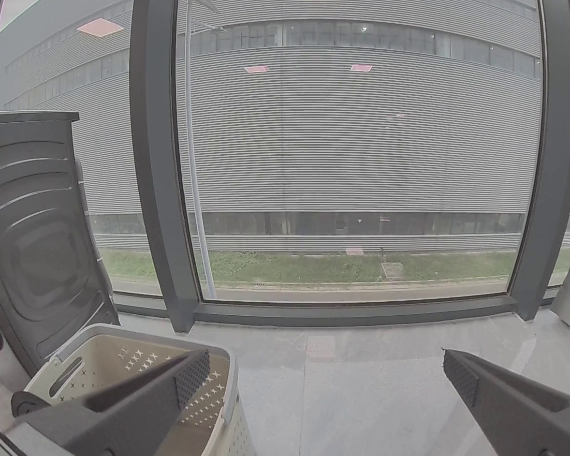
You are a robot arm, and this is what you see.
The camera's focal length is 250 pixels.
Question: How far off is point (148, 154) from whoever took this picture (inches)? Round it. Number only.
Answer: 28

Question: Which of these is closer to the viewer: point (98, 213) or point (512, 131)?
Answer: point (512, 131)

Question: Taking depth into account, what's the distance between point (148, 154) and point (298, 62) (inches)? Round it. Number only.
Answer: 22

Question: Estimate the distance from the camera to point (244, 375). Use inches. Round it. Number only.
Answer: 29

Question: Point (512, 131) to point (98, 213), how far (inches)? Round it. Number only.
Answer: 69

Question: How much distance separates the camera from point (298, 62) (inches)? Round it. Number only.
Answer: 28

Question: dist point (321, 369) to point (244, 375) (inches)? Round it. Number only.
Answer: 10

